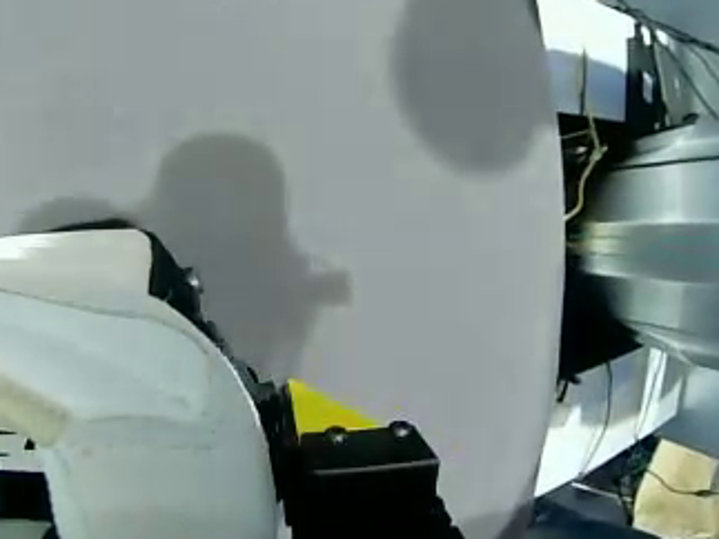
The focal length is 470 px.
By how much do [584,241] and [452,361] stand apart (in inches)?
17.46

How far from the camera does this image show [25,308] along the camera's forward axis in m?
0.06

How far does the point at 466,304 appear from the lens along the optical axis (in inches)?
12.54

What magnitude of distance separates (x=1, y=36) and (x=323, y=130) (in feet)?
0.66

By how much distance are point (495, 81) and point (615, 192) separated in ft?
1.42

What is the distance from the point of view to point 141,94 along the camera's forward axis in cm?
22.3

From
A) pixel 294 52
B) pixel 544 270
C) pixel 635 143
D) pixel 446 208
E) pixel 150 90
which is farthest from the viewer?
pixel 635 143

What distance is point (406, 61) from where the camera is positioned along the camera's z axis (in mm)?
284

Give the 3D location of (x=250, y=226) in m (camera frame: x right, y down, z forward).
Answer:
(-0.060, -0.024, 0.256)

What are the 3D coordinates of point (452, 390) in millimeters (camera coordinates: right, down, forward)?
(68, 86, 322)

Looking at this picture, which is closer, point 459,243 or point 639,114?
point 459,243

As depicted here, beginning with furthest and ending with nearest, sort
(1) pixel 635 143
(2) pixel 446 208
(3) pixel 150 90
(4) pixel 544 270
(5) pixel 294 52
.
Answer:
(1) pixel 635 143
(4) pixel 544 270
(2) pixel 446 208
(5) pixel 294 52
(3) pixel 150 90

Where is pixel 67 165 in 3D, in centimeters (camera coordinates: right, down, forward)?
(-15.4, -5.3, 21.2)

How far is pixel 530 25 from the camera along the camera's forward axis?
326mm

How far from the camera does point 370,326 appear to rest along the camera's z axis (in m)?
0.29

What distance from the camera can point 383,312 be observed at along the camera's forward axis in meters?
0.29

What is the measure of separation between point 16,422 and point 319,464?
0.163ft

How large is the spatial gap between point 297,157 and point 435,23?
141mm

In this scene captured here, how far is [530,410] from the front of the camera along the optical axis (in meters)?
0.36

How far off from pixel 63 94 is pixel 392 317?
0.774 ft

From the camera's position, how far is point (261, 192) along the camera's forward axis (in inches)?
10.09

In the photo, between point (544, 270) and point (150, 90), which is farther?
point (544, 270)
